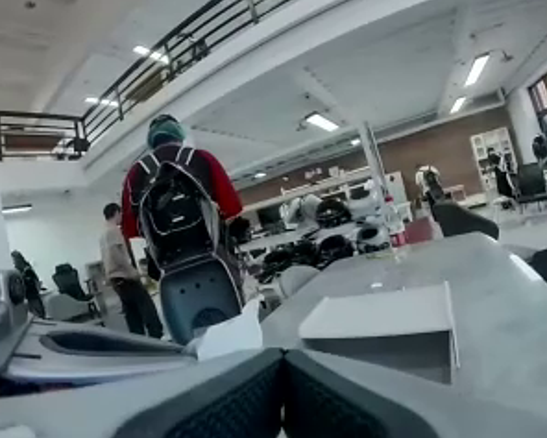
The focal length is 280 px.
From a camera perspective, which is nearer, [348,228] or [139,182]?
[139,182]

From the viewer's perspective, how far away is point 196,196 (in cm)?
124.5

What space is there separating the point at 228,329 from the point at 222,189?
1.237 m

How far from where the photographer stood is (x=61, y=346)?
0.445ft

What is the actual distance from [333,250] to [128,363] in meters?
2.596

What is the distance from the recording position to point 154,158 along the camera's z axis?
1.283m

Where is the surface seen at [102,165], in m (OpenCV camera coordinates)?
(-2.665, -0.819, 3.969)

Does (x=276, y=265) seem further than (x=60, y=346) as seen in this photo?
Yes

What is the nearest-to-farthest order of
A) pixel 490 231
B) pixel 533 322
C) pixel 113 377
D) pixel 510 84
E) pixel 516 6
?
pixel 113 377 → pixel 533 322 → pixel 490 231 → pixel 516 6 → pixel 510 84

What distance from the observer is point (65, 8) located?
2.920 m

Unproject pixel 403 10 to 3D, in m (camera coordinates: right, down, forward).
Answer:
(1.031, -1.694, 1.792)

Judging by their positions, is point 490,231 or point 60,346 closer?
point 60,346

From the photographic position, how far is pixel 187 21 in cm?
290.1

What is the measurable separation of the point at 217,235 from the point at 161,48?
3.605 m

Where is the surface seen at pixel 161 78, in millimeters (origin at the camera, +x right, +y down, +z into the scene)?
(-1557, -1919, 3483)

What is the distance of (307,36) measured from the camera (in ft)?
7.171

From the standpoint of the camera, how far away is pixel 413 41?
2.749 meters

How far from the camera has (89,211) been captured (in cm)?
511.4

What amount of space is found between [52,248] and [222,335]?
6.000 meters

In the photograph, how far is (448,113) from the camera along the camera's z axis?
14.094ft

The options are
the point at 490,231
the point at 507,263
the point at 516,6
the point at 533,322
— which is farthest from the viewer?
the point at 516,6

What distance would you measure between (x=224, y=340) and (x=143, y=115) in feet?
12.196

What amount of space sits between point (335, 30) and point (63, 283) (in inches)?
228.28
